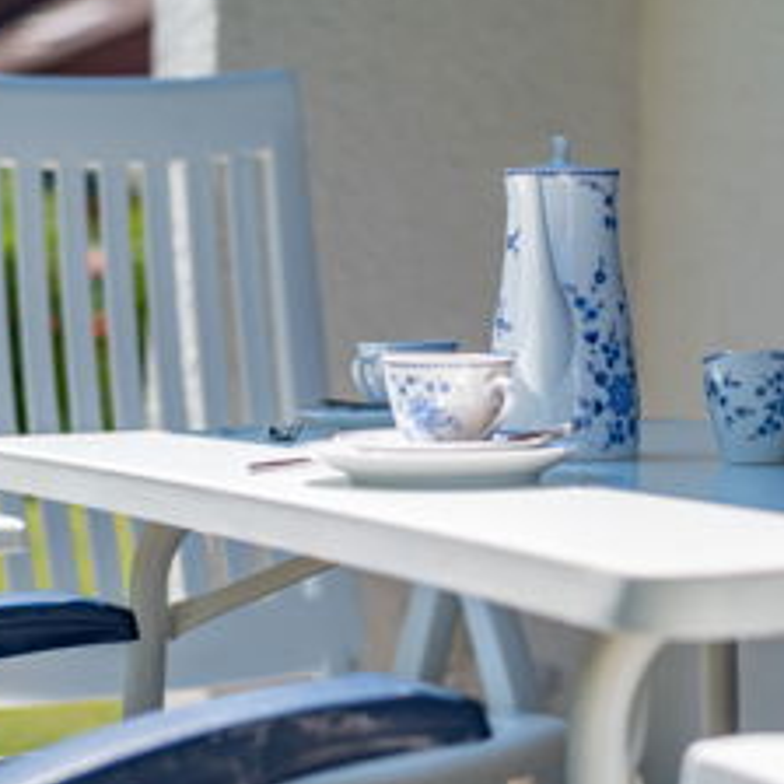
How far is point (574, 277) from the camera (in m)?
1.86
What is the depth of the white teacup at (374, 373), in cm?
197.4
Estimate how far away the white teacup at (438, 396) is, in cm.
165.2
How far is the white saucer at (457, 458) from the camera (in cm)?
156.0
